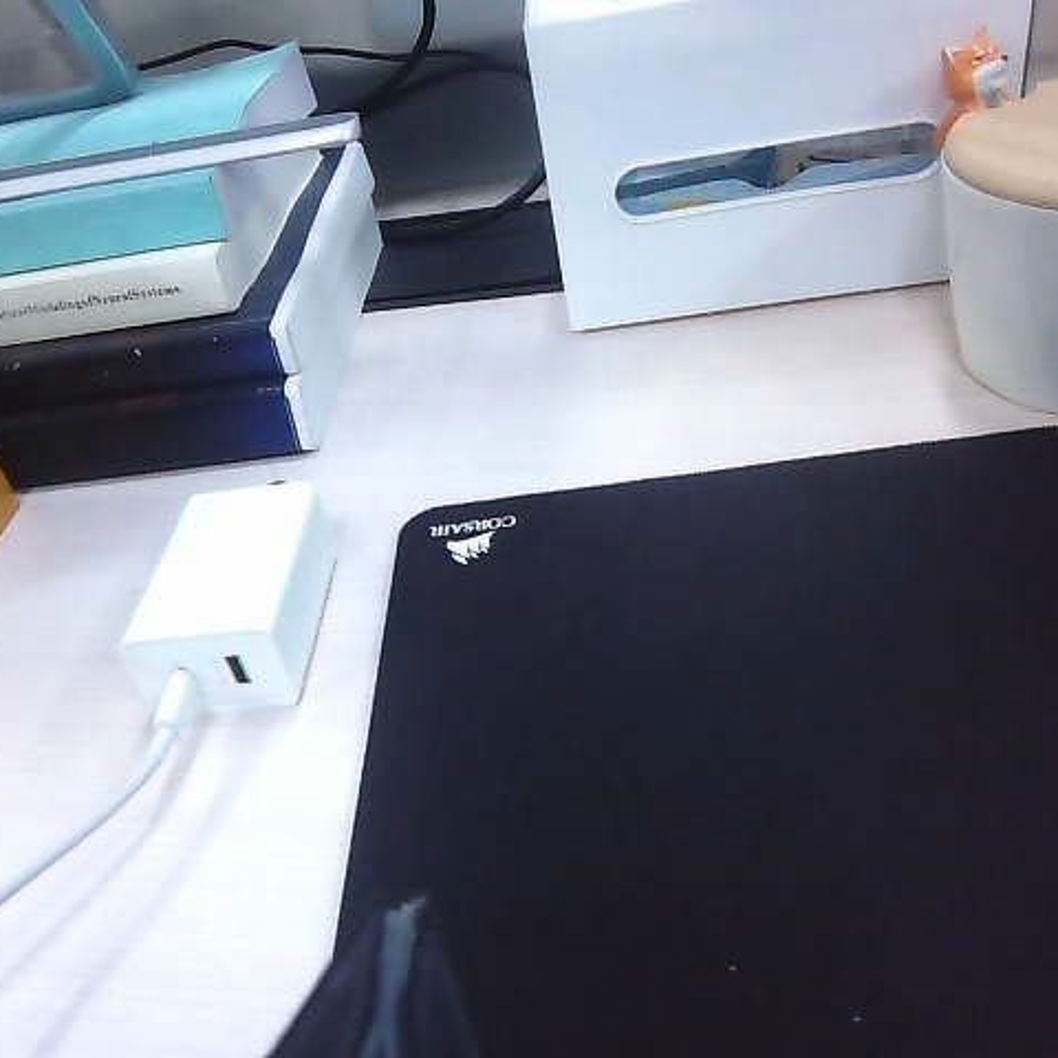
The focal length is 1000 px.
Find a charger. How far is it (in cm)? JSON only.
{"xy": [236, 594], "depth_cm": 28.7}
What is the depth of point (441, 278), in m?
0.502
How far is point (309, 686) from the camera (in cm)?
29.3
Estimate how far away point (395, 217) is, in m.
0.586
